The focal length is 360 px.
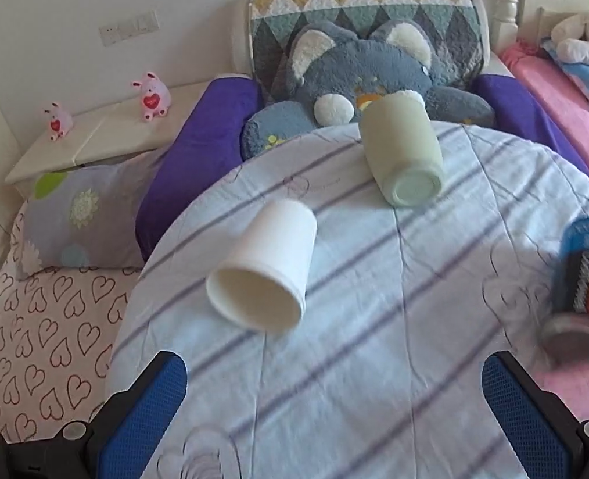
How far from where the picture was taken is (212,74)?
1211 mm

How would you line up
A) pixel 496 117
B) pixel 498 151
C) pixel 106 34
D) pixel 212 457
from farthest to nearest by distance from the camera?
1. pixel 106 34
2. pixel 496 117
3. pixel 498 151
4. pixel 212 457

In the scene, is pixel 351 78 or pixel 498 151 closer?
pixel 498 151

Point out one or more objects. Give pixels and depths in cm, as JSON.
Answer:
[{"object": "striped quilt", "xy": [340, 421], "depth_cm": 21.9}, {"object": "grey plush toy", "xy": [369, 72], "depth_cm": 80.4}, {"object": "white nightstand", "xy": [107, 136], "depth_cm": 112.1}, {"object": "heart-print sheet", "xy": [43, 333], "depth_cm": 83.5}, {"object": "white paper cup", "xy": [264, 270], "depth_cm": 22.6}, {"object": "pale green cup", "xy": [401, 153], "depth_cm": 30.7}]

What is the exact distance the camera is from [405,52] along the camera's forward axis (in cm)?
79.5

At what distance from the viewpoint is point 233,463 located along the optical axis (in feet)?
0.681

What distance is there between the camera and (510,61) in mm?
891

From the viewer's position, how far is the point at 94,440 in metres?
0.064

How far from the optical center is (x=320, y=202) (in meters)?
0.360

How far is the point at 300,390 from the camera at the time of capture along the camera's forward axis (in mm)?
238

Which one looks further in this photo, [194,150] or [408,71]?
[408,71]

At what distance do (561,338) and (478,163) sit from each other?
238 mm

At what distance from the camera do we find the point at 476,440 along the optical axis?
7.49 inches

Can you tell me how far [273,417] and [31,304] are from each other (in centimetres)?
109.3

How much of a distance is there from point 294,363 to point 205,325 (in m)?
0.083

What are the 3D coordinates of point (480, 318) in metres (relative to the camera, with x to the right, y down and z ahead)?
(0.145, 0.062, 0.249)

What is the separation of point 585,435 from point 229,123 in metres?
0.862

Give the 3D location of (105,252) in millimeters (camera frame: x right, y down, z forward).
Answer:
(-542, 33, 921)
